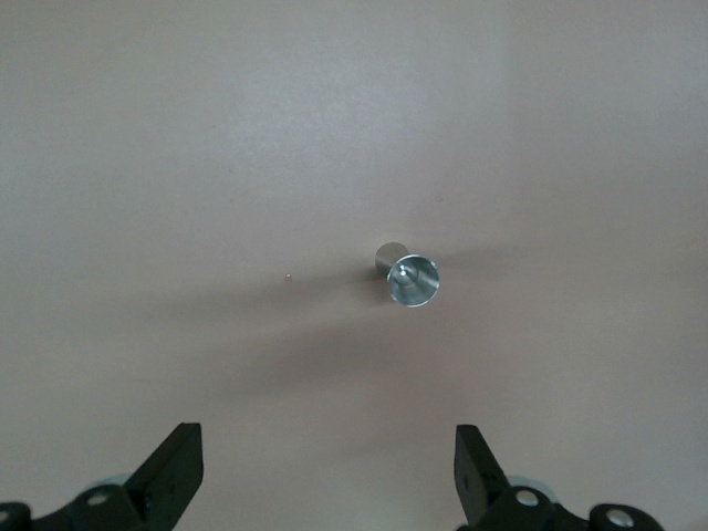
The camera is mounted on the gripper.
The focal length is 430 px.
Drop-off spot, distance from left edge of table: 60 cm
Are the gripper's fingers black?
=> Yes, both of the gripper's fingers are black.
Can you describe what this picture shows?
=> A small, shiny metal cup-like object sits on a plain pale surface, with two black gripper fingers at the bottom of the view.
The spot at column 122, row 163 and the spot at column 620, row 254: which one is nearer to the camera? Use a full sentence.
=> Between the spot at column 122, row 163 and the spot at column 620, row 254, the one that comes first in depth is the spot at column 122, row 163.
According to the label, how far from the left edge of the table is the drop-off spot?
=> The drop-off spot is 60 cm from the left edge of the table.
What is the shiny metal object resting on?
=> A plain, pale surface
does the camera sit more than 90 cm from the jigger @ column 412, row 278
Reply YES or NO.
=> NO
